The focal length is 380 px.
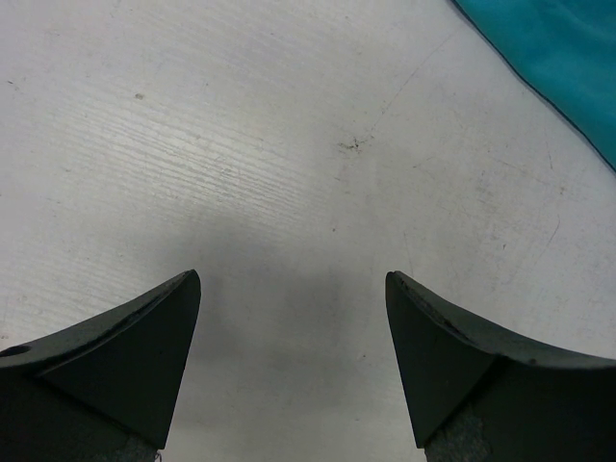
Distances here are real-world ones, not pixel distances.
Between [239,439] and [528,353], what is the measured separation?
16.6cm

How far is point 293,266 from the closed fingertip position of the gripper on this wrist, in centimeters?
4.5

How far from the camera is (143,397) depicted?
9.7 cm

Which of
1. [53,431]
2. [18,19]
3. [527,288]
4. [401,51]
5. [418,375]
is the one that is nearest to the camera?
[53,431]

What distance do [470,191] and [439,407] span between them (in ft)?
0.509

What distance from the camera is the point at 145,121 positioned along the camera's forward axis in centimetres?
17.6

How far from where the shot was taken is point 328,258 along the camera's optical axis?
0.198 metres

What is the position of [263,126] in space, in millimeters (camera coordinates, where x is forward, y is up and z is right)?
(188, 54, -21)

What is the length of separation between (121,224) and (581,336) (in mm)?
277

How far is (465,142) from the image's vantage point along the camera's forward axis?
214 millimetres

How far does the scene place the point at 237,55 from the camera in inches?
7.24

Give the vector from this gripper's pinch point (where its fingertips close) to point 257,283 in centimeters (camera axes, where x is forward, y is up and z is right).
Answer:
(4.1, -0.7, -1.9)

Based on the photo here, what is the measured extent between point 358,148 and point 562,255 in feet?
0.482

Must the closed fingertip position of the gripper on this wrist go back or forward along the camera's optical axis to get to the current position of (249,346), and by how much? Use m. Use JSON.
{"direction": "forward", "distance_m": 0.041}

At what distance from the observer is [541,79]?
21.7 cm

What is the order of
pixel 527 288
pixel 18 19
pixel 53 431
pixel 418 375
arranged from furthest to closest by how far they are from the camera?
1. pixel 527 288
2. pixel 18 19
3. pixel 418 375
4. pixel 53 431

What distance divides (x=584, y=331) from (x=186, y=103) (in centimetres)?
27.2

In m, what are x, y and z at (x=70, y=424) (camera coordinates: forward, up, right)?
(0.068, -0.035, -0.043)

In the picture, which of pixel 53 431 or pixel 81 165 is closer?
pixel 53 431

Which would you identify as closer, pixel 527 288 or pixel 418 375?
pixel 418 375

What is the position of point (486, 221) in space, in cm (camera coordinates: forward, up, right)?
(21.9, 0.8, 10.5)

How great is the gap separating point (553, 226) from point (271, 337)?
0.598 ft

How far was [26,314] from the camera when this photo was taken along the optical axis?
0.168 metres

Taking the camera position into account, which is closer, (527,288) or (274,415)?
(274,415)

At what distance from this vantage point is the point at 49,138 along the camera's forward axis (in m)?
0.167

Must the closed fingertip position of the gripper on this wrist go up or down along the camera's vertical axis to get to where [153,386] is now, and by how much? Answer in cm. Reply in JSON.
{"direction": "down", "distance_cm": 2.5}

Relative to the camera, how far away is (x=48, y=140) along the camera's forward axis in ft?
0.548
